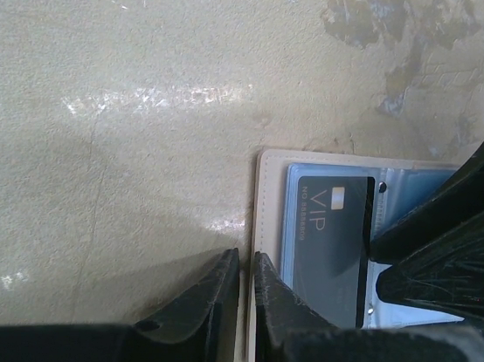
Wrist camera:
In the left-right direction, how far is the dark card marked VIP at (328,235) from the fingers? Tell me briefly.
1.6 inches to the right.
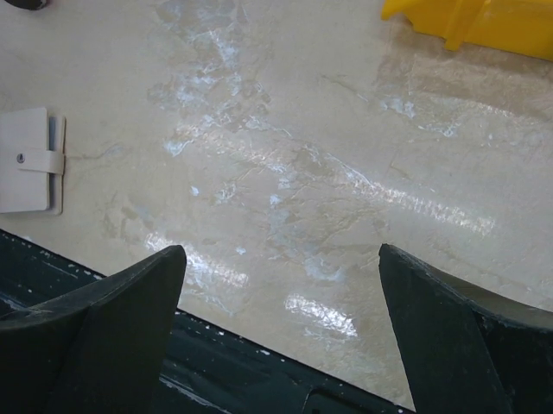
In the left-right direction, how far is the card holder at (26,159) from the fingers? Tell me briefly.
10.0 inches to the left.
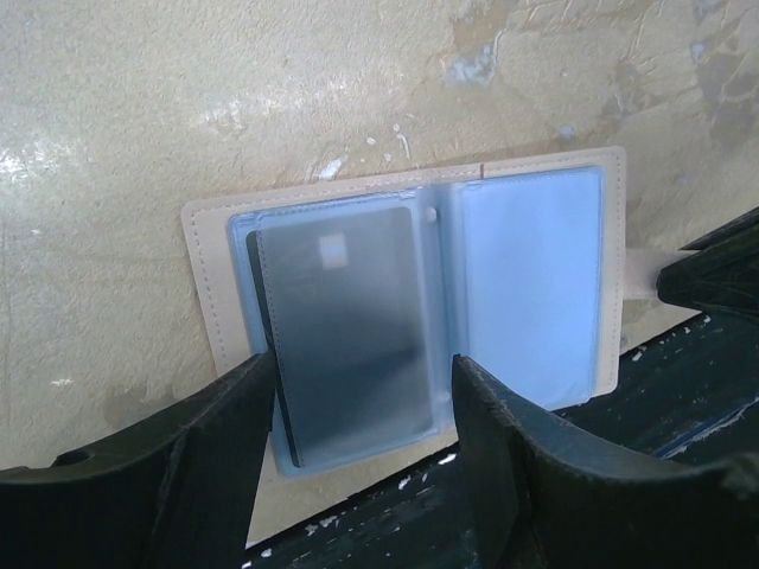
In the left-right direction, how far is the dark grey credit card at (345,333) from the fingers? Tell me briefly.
0.2 inches to the left.
